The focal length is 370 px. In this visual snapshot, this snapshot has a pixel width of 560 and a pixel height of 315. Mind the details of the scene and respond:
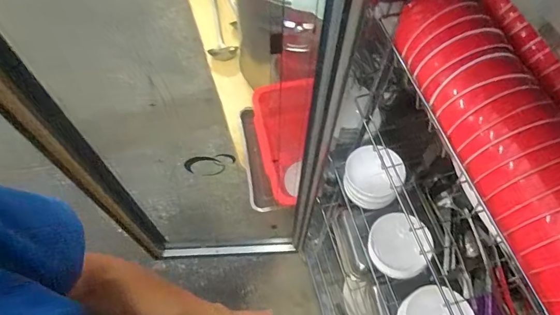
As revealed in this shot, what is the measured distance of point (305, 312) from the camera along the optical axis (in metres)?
1.453

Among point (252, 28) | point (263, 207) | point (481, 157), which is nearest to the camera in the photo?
point (481, 157)

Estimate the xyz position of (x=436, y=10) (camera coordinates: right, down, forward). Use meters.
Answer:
(0.181, -0.171, 0.425)

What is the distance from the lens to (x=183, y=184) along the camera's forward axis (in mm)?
1756

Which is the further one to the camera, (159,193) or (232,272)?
(159,193)

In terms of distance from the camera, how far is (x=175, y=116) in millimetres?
2005

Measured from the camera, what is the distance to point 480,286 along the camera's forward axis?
708mm

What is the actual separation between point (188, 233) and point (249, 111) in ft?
2.246

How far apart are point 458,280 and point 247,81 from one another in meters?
1.154

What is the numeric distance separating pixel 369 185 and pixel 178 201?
3.797 feet

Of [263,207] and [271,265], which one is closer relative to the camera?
[263,207]

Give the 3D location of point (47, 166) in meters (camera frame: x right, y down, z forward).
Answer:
(-1.397, 0.054, 2.203)

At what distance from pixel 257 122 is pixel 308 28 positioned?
1.114 ft

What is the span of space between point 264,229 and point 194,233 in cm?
32.0

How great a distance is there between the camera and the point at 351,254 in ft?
3.457

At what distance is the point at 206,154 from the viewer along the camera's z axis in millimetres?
1817

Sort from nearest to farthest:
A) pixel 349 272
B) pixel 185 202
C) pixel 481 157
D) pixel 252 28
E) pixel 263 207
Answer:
pixel 481 157, pixel 349 272, pixel 263 207, pixel 252 28, pixel 185 202

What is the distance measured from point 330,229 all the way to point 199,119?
3.625 feet

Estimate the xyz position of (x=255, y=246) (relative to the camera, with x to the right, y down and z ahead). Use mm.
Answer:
(-95, 344, 1423)

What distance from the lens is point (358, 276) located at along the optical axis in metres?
1.009

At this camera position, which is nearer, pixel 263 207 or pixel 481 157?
pixel 481 157

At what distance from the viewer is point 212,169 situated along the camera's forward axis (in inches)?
69.65

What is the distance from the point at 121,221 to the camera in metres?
1.026
